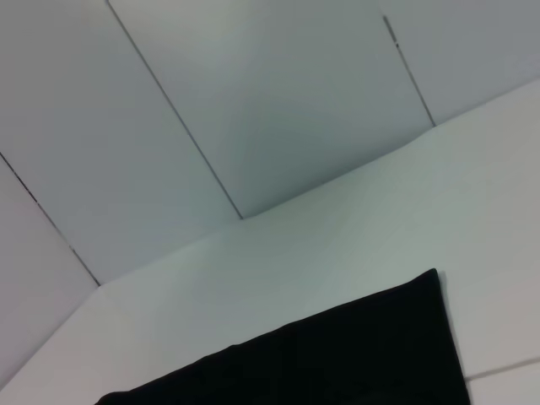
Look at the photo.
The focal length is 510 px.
Operator: Given the point at (433,68) and the black shirt @ (337,355), return the one farther from the camera.
Robot: the point at (433,68)
Operator: Determine whether the point at (521,365) is positioned at a distance of less than 600 millimetres from the camera. Answer yes or no.
Robot: yes
Operator: I want to know how far the point at (320,205) is from the camera. I need it in millimetres. A rough figure will do. Say it as you would aloud.
Robot: eight hundred sixty-nine millimetres
